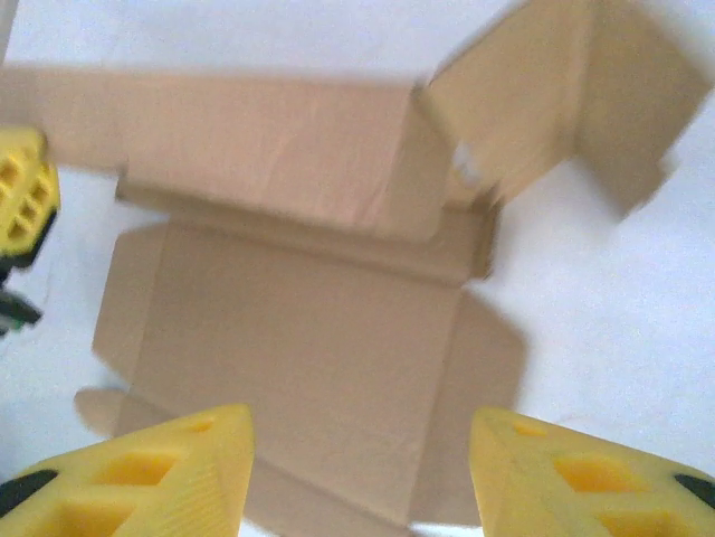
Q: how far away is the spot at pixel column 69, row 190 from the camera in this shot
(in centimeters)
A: 46.2 centimeters.
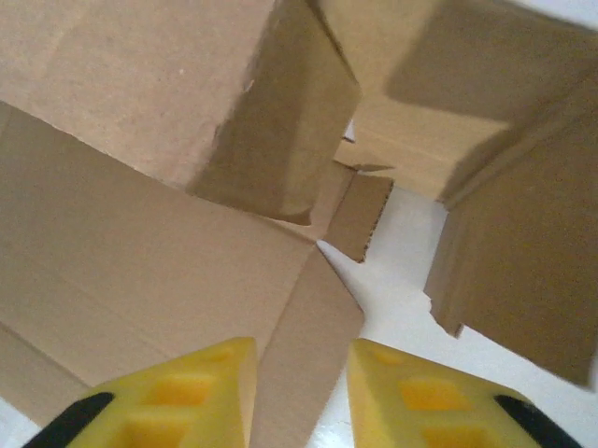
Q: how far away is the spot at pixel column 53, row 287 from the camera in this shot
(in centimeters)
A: 27.7 centimeters.
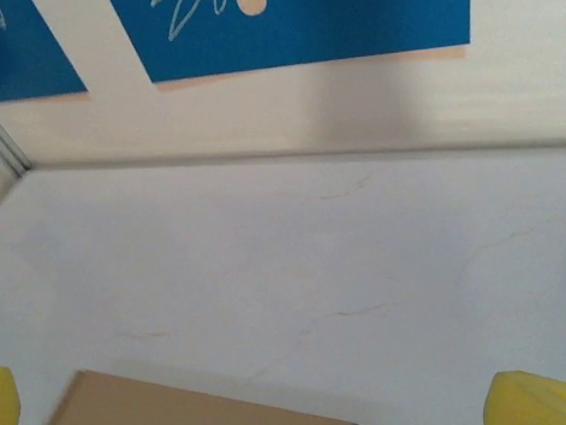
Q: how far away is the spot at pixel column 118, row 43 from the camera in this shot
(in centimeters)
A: 63.7 centimeters.
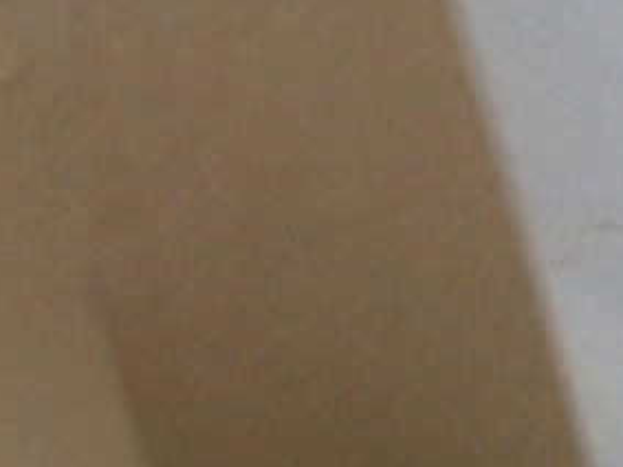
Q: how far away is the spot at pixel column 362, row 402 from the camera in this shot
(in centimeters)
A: 10.4 centimeters.
